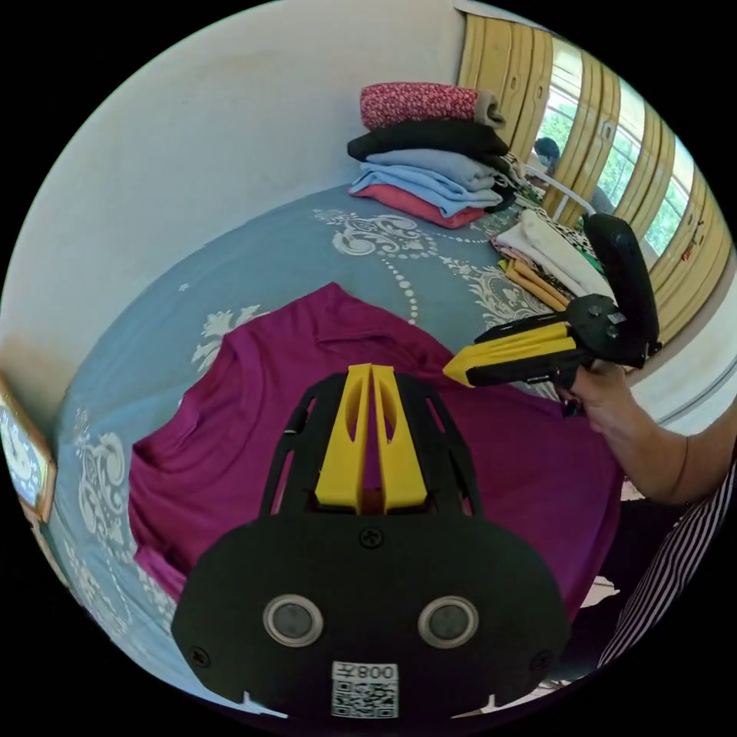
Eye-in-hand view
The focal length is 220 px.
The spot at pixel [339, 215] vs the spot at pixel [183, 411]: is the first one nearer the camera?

nope

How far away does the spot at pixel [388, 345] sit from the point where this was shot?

307 mm

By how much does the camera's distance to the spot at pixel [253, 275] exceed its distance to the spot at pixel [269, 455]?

165 mm

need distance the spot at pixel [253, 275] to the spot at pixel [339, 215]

361 mm

